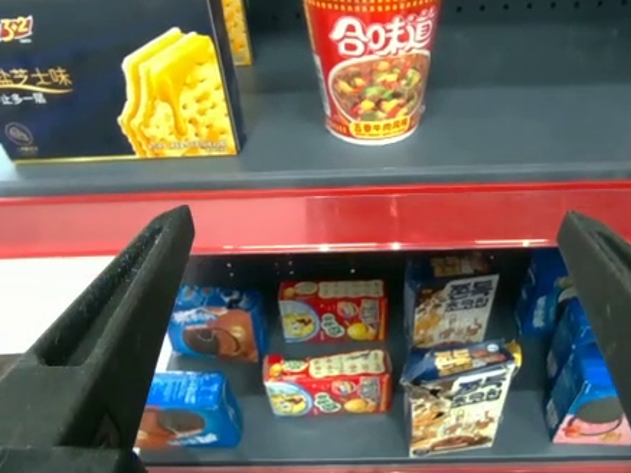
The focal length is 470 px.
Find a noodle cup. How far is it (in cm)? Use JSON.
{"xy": [372, 22], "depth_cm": 26.6}
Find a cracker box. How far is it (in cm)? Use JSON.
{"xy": [330, 384], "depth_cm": 56.3}
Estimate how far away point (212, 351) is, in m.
0.660
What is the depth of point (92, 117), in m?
0.299
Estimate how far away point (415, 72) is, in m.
0.296
